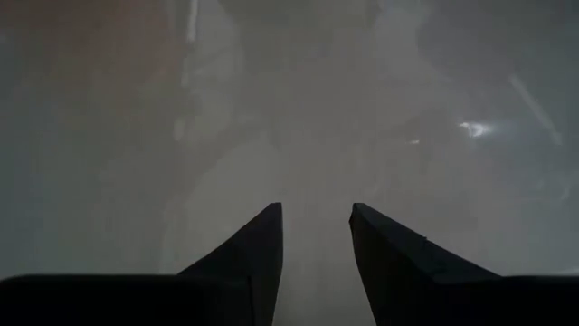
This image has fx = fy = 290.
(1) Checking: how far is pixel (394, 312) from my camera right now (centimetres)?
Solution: Looks like 7.2 centimetres.
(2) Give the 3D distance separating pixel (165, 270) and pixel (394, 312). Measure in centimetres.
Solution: Around 9.3 centimetres.
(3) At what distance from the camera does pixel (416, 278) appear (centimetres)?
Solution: It's about 6.2 centimetres away.
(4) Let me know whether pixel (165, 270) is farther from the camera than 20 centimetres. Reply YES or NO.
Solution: NO.
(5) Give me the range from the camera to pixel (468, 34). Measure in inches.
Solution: That's 9.3 inches.
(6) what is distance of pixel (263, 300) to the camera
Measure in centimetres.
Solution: Around 7.0 centimetres.
